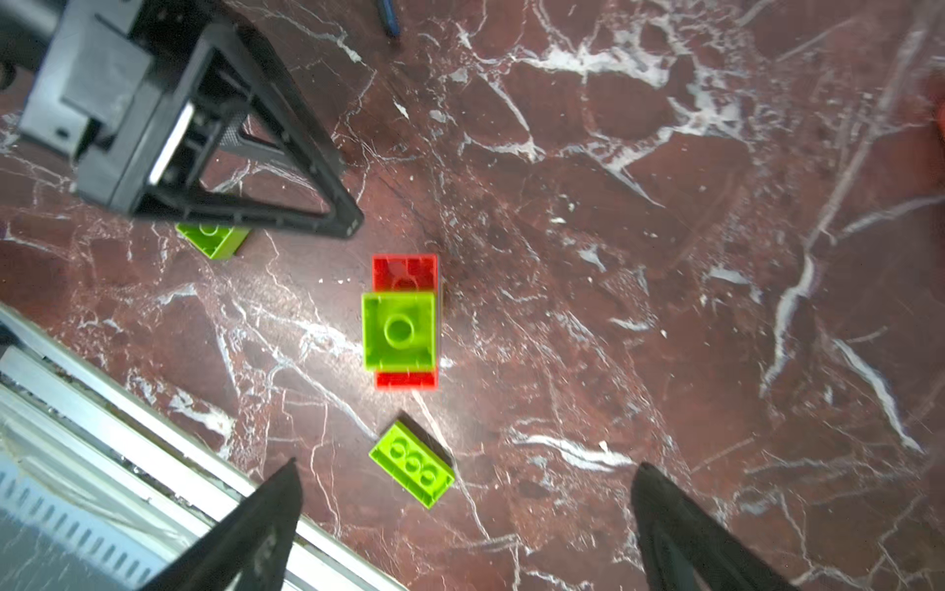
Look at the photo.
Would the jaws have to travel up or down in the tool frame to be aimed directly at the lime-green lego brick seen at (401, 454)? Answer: down
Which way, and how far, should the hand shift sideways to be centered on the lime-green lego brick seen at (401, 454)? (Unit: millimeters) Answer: 52 mm to the left
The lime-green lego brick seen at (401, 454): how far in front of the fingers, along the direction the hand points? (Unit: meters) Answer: 0.121 m
